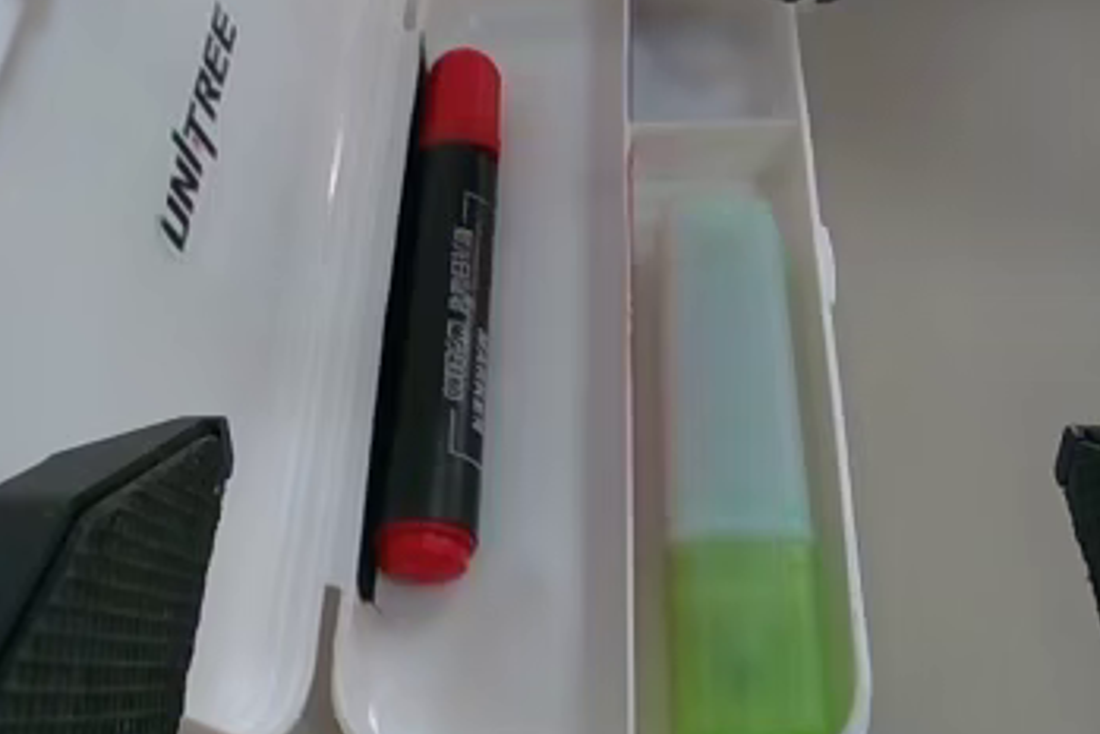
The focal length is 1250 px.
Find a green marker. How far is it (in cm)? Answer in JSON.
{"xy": [748, 672], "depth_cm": 20.9}
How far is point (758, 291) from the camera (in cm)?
25.4
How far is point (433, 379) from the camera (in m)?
0.229
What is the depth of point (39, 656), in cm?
6.6
